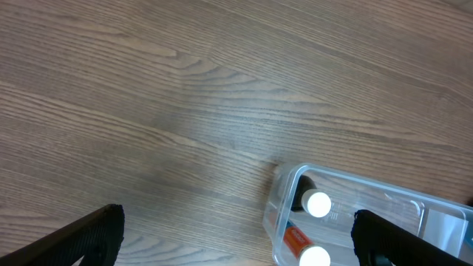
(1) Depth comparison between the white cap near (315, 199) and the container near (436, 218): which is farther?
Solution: The container
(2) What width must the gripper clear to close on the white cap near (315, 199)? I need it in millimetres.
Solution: 36 millimetres
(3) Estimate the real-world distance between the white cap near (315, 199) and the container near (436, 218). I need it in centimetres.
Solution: 29.4 centimetres
